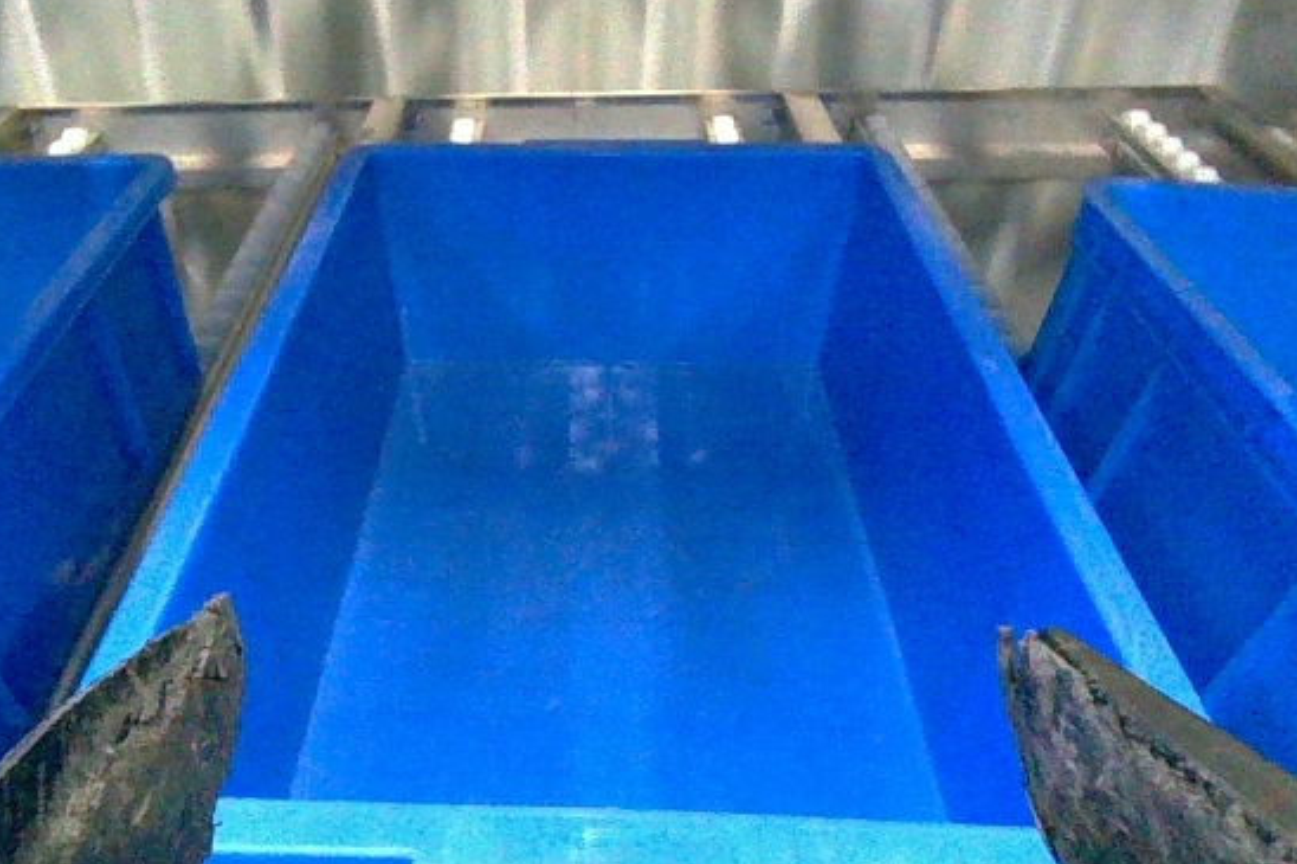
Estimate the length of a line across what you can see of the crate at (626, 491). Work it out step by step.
Real span ≈ 35.6 cm
Opposite edges: (138, 571), (1123, 571)
Apparent span = 1123 − 138 = 985 px
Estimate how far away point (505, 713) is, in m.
0.49
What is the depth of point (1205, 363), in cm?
43.6
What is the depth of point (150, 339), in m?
0.60
